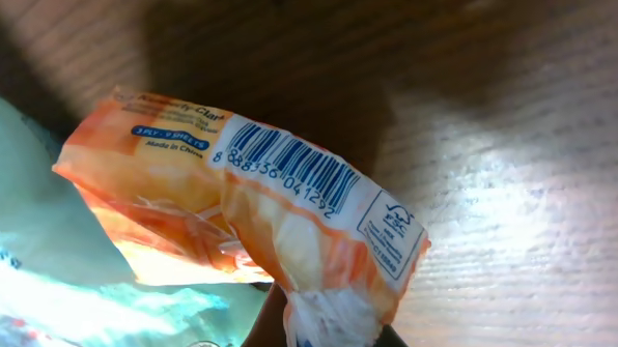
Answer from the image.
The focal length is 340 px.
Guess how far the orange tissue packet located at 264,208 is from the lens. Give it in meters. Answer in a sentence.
The depth is 0.06 meters.
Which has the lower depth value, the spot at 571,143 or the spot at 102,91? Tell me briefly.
Going with the spot at 571,143.
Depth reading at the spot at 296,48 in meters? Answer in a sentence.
The spot at 296,48 sits about 0.07 meters away.
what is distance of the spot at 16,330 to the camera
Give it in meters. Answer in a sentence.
That's 0.09 meters.
